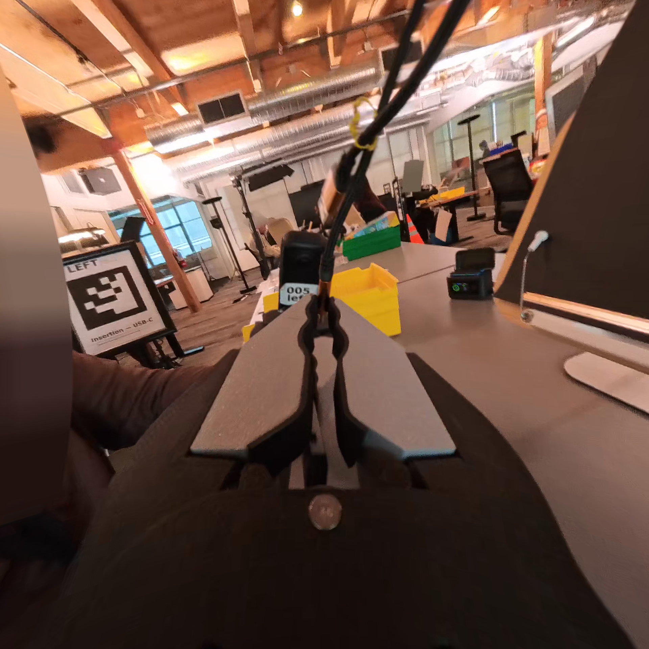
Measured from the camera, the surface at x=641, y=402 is 0.8 feet away.
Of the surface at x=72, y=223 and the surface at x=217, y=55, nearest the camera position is the surface at x=217, y=55.
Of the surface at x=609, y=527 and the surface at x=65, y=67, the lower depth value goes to the surface at x=609, y=527.
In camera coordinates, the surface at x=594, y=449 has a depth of 0.7 feet.
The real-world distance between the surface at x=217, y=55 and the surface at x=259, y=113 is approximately 2.5 feet.
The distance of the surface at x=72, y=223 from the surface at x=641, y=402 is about 20.8 feet.
